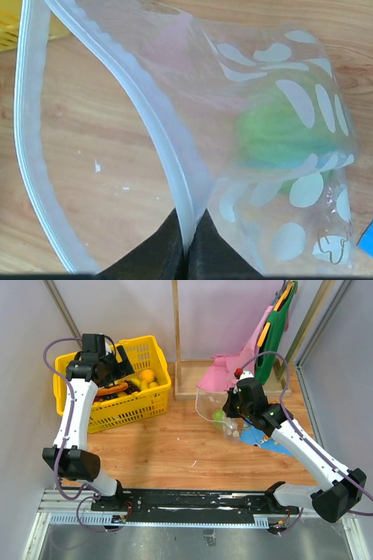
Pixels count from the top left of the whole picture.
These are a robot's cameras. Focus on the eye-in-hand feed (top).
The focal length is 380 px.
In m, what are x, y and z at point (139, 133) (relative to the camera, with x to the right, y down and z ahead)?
(-0.050, -0.007, 0.404)

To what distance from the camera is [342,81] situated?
34.2cm

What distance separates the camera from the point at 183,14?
39.6 centimetres

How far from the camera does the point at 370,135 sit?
12.98 inches

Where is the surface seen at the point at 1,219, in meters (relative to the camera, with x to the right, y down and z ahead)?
(-0.221, 0.095, 0.452)

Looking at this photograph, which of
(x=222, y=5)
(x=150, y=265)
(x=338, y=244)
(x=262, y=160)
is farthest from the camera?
(x=222, y=5)

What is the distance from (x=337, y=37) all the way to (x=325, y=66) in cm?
3.2

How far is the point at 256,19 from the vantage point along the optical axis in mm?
374

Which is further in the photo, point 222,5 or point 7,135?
point 7,135

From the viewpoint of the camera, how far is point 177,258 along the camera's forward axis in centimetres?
8.9

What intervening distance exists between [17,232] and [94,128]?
0.157 m

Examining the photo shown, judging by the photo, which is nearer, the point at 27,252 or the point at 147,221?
the point at 147,221

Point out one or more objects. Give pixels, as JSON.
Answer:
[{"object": "zip-top bag", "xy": [190, 60]}, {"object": "zipper", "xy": [25, 99]}]

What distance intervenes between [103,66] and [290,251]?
0.908 feet

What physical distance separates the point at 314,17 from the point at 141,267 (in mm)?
336

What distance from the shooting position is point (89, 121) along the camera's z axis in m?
0.425

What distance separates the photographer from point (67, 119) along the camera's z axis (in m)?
0.434

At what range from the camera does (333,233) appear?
322 millimetres
